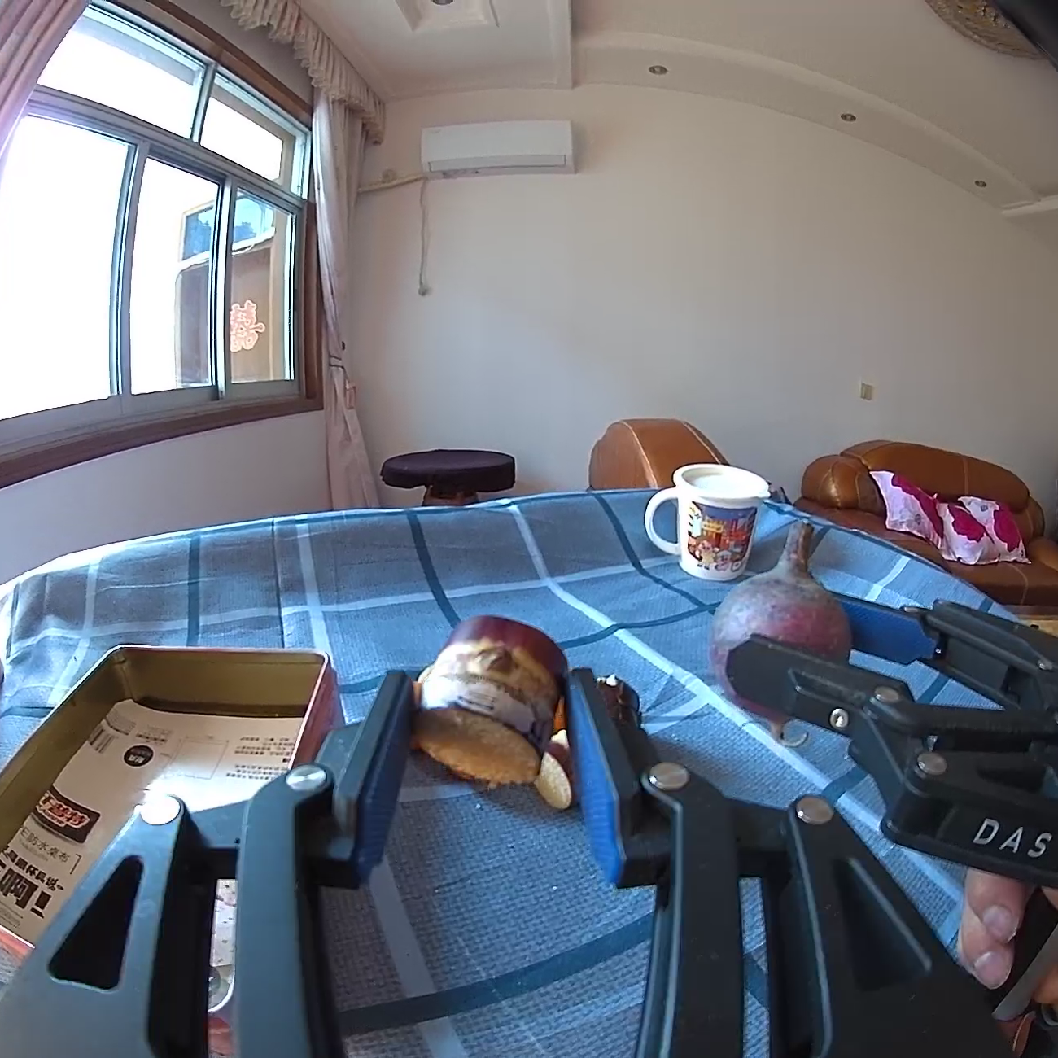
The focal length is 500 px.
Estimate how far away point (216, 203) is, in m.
1.341
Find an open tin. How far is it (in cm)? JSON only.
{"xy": [128, 782], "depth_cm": 19.2}
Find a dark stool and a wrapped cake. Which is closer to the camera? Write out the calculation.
Dark stool: pixel (448, 473), depth ~ 206.1 cm
Wrapped cake: pixel (491, 709), depth ~ 10.3 cm
Compare the depths: 10.3 < 206.1
Answer: wrapped cake
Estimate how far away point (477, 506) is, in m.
0.499
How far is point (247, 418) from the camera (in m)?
1.698
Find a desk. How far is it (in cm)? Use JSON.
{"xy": [470, 570], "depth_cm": 44.7}
